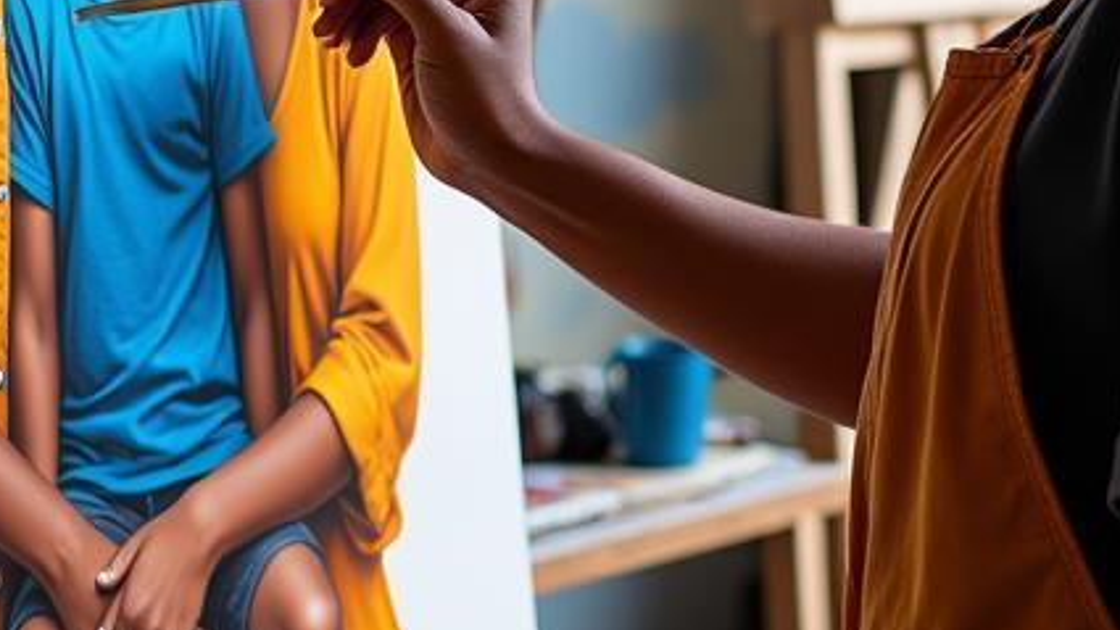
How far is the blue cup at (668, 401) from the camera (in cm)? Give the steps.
Opposite edges: (658, 333), (658, 470)
True size ≈ 13.6 cm
Size in pixels = 470 - 333 = 137 px
Focal length ≈ 3250 px
Distance = focal length * true size / size in pixels = 3250 * 13.6 / 137 = 322.6 cm
